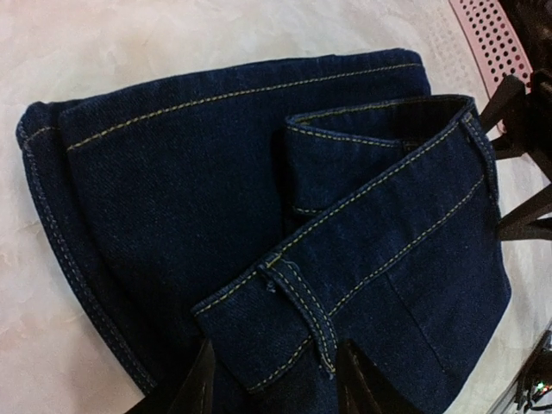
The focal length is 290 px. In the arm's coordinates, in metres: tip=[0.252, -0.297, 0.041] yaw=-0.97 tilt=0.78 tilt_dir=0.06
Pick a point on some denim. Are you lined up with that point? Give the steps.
Denim: at (279, 210)
Spot straight below the gripper: (265, 348)
Gap right in the picture: about 0.015 m
Gap up in the picture: about 0.056 m
Picture right, in the arm's axes = (cos(yaw), sin(yaw)) = (cos(-0.97), sin(-0.97)) = (0.565, -0.825)
Picture up, in the arm's axes = (-sin(yaw), cos(yaw)) = (0.825, 0.565)
Move = gap right * picture right + gap up * picture up = 0.015 * (0.565, -0.825) + 0.056 * (0.825, 0.565) = (0.055, 0.019) m
Goal = tip + move = (0.252, -0.297) + (0.055, 0.019) = (0.307, -0.278) m
Length of the move = sqrt(0.055^2 + 0.019^2) = 0.058 m
Lined up (within 0.02 m)? 0.058 >= 0.02, so no
